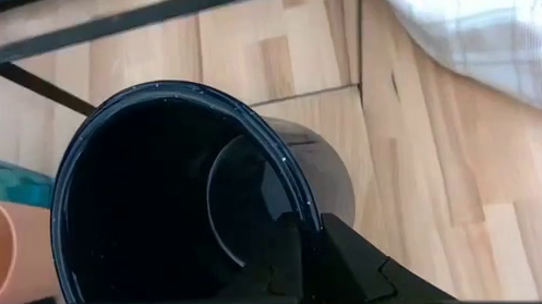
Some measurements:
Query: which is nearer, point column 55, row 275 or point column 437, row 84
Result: point column 55, row 275
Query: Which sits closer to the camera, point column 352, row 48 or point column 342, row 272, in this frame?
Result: point column 342, row 272
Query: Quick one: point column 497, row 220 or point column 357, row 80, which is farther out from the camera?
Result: point column 357, row 80
